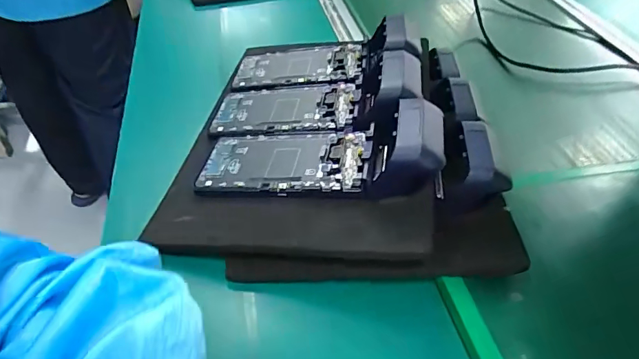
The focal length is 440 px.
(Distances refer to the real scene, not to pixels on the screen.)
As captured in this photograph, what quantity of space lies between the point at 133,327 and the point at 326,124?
265 mm

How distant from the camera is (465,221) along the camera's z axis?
0.381m

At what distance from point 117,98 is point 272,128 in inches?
23.96

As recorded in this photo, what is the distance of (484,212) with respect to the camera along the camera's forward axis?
0.384 metres

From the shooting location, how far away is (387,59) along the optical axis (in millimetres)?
427

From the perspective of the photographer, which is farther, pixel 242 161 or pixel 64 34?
pixel 64 34

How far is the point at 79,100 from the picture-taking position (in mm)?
902

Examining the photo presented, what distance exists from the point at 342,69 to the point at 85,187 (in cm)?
91.1

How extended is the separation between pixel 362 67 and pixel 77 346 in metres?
0.378

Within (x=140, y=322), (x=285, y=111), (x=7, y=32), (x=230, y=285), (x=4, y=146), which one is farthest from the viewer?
(x=4, y=146)

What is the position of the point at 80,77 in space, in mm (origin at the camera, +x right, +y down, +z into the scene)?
(-483, -206, 884)

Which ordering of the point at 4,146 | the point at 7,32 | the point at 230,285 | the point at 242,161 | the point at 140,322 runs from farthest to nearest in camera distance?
1. the point at 4,146
2. the point at 7,32
3. the point at 242,161
4. the point at 230,285
5. the point at 140,322

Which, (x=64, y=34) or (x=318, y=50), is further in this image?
(x=64, y=34)

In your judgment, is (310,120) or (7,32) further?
(7,32)

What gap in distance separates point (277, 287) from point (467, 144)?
0.669 feet

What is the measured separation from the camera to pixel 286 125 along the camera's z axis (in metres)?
0.445

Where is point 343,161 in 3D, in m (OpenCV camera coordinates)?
(0.021, -0.015, 0.384)

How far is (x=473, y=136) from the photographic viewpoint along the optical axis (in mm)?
383

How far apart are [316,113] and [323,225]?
13.9 cm

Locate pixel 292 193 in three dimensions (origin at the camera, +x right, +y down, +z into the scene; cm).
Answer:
(-2.3, 1.2, 38.1)

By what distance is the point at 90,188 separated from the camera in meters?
1.128

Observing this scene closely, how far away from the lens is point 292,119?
1.474 feet

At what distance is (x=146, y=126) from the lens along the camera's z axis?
1.088 metres
